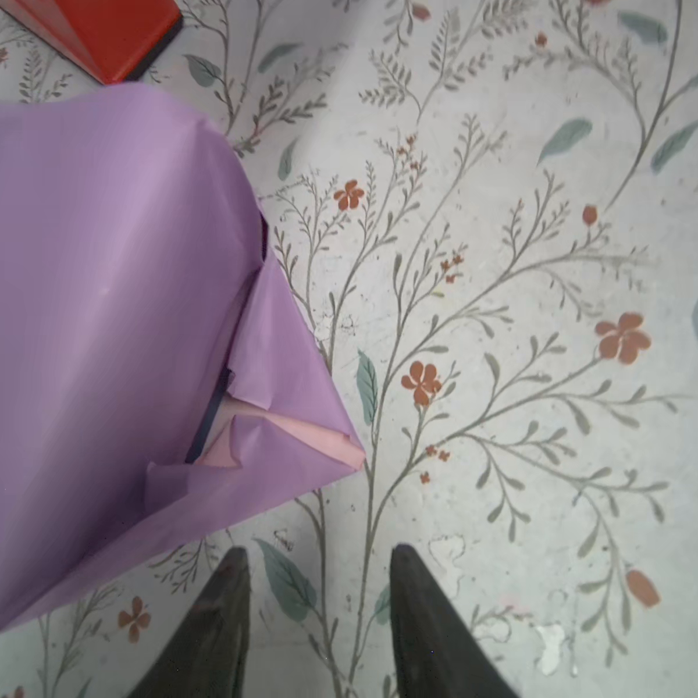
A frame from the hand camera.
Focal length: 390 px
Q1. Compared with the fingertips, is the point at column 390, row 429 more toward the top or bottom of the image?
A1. top

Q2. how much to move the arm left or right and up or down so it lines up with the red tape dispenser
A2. left by 110 mm, up by 130 mm

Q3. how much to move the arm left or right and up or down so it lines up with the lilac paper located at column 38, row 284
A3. left by 68 mm, up by 59 mm

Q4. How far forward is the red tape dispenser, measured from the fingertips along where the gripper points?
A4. about 180 mm

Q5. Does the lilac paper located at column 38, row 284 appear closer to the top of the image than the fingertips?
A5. yes

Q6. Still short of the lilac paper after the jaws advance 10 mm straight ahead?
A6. yes

